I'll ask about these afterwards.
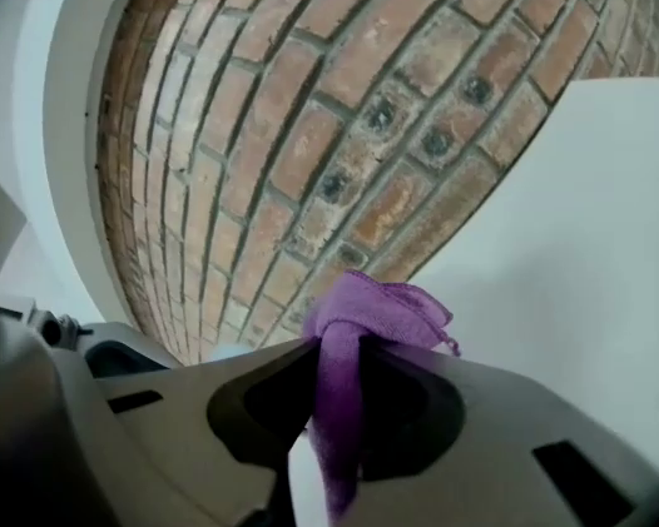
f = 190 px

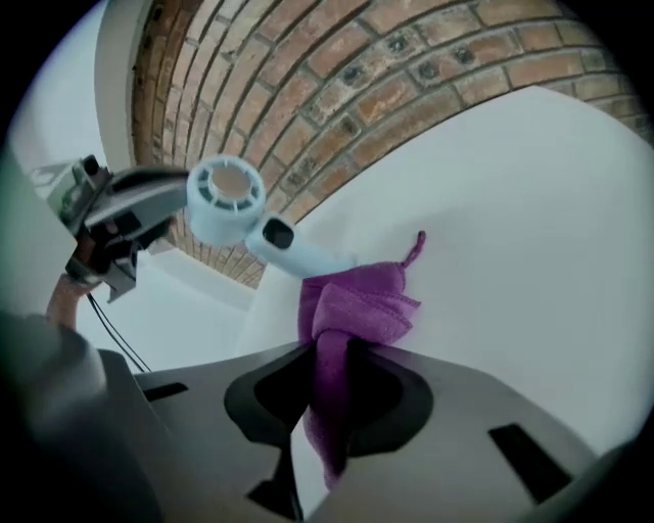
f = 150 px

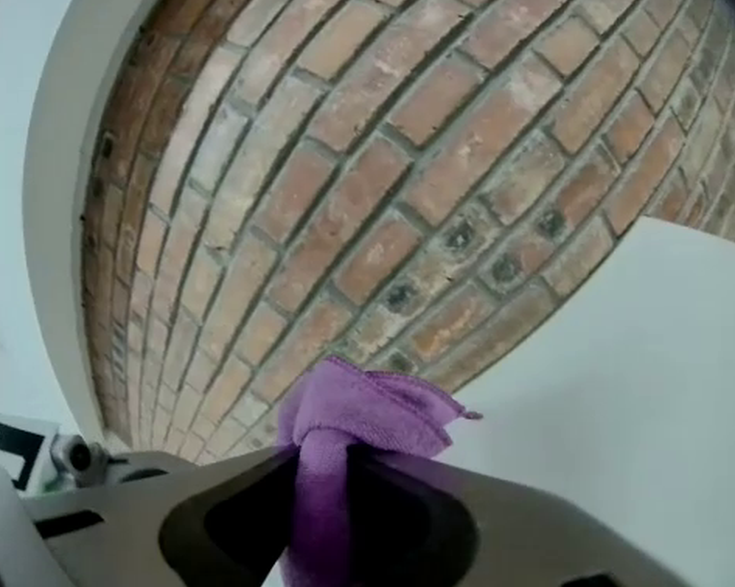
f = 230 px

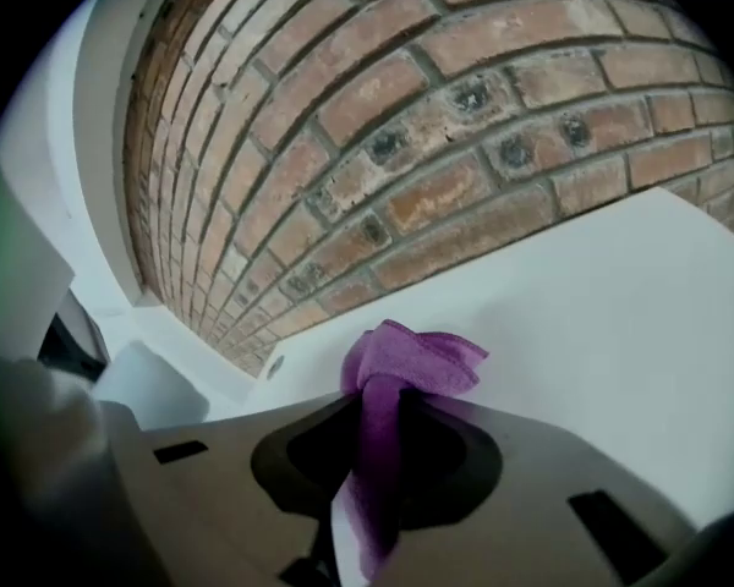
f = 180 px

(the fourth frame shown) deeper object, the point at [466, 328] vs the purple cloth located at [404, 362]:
point at [466, 328]
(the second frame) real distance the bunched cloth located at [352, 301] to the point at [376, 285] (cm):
2.6
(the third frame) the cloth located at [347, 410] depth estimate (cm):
8.9
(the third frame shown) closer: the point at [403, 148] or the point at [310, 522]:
point at [310, 522]
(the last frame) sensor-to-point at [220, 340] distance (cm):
73.2
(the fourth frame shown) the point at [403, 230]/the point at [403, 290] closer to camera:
point at [403, 230]
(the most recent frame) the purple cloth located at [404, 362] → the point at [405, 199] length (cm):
16.8
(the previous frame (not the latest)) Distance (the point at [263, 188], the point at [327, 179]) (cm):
7.6
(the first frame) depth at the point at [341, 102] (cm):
15.6
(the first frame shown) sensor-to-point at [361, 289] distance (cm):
10.3
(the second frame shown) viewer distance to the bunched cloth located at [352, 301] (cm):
10.5
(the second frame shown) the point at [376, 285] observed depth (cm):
11.7
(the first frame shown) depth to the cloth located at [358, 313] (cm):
9.6
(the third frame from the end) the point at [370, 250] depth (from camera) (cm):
21.4
